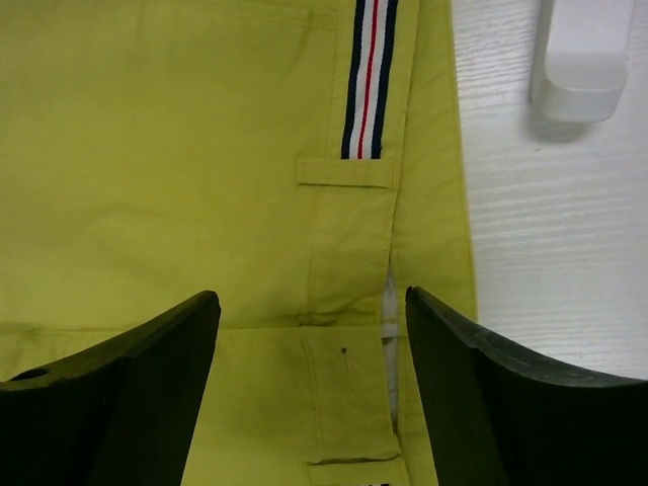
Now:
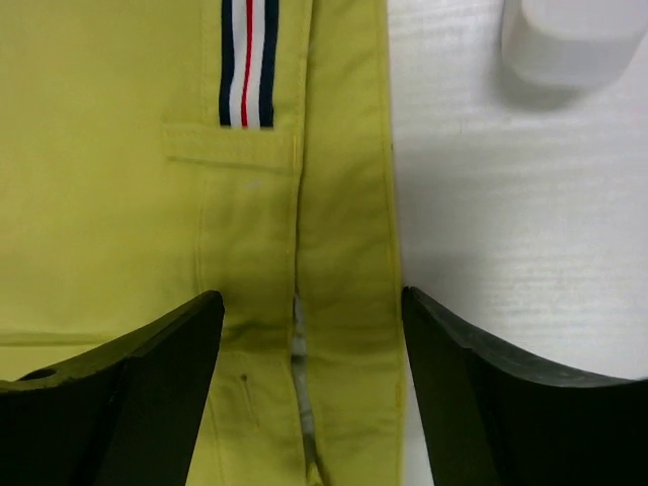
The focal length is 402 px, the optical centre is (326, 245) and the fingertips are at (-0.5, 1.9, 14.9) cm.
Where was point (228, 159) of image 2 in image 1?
[345, 181]
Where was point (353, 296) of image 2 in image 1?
[437, 282]
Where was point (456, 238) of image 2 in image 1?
[509, 235]
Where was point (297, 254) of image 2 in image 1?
[391, 251]
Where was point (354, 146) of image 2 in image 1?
[437, 171]
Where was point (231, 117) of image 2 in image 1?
[350, 153]
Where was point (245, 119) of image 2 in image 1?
[360, 154]
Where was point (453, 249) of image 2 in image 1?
[508, 243]
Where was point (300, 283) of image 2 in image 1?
[394, 273]
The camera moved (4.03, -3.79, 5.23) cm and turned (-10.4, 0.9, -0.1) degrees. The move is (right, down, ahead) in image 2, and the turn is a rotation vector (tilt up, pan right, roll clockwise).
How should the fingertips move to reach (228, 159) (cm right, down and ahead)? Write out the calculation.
Same point in image 1: (345, 181)
Lens distortion: small
Without the rotation = (345, 181) rotated by (10.4, -0.9, 0.1) degrees = (340, 103)
Disparity in x = 340 - 228 = 112 px
Pixels from centre = 340 - 326 = 14 px
Depth = (focal length × move right - pixels from centre × move ahead) / disparity = (402 × 4.03 - 14 × 5.23) / 112 = (1620.06 - 73.22) / 112 = 1546.84 / 112 = 13.8 cm
Right of the camera = (x - centre x) × depth / focal length = (228 - 326) × 13.8 / 402 = -3.4 cm
Down from the camera = (y - centre y) × depth / focal length = (159 - 245) × 13.8 / 402 = -3.0 cm
Offset = (right, down, depth) - fingertips = (-3.4, -3.0, 13.8) - (-0.5, 1.9, 14.9) = (-2.9, -4.9, -1.1) cm
Is that point where the fingertips would close? no
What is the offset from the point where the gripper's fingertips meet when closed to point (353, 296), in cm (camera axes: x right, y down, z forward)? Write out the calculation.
Same point in image 1: (437, 282)
Lens distortion: small
Without the rotation = (437, 282) rotated by (10.4, -0.9, 0.1) degrees = (430, 209)
Disparity in y = 209 - 296 = -87 px
Pixels from centre = 209 - 245 = -36 px
Depth = (focal length × move down - pixels from centre × move ahead) / disparity = (402 × (-3.79) - (-36) × 5.23) / (-87) = (-1523.58 - (-188.28)) / (-87) = -1335.3 / (-87) = 15.3 cm
Right of the camera = (x - centre x) × depth / focal length = (353 - 326) × 15.3 / 402 = 1.0 cm
Down from the camera = (y - centre y) × depth / focal length = (296 - 245) × 15.3 / 402 = 1.9 cm
Offset = (right, down, depth) - fingertips = (1.0, 1.9, 15.3) - (-0.5, 1.9, 14.9) = (1.5, 0.0, 0.4) cm
Is that point where the fingertips would close? yes
